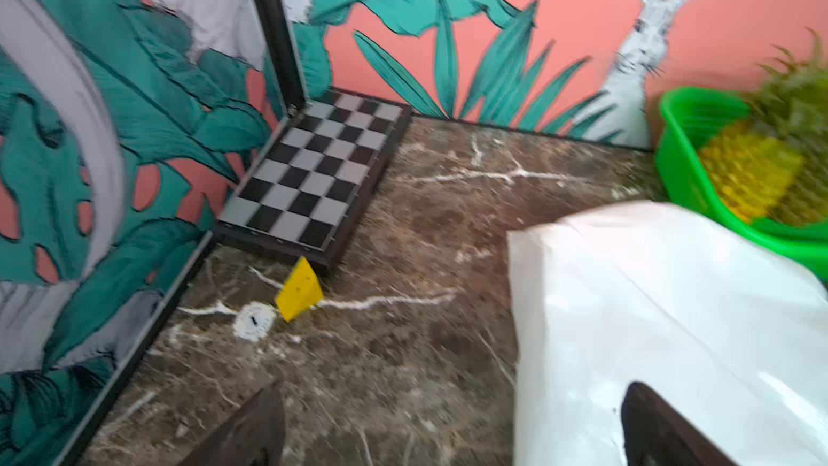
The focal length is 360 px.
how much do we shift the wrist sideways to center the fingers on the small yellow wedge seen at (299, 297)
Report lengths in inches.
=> The off-center distance of the small yellow wedge seen at (299, 297) from the gripper centerline is 5.8 inches to the left.
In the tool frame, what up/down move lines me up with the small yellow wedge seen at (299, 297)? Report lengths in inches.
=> In the gripper's frame, the vertical correction needed to align with the small yellow wedge seen at (299, 297) is 6.2 inches down.
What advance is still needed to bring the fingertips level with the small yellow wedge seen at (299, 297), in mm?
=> Along where the gripper points, the separation between its tips and the small yellow wedge seen at (299, 297) is 213 millimeters.
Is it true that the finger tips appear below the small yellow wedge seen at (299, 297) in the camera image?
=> Yes.
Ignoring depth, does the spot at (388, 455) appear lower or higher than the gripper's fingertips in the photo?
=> In the photo, the spot at (388, 455) appears lower than the gripper's fingertips.
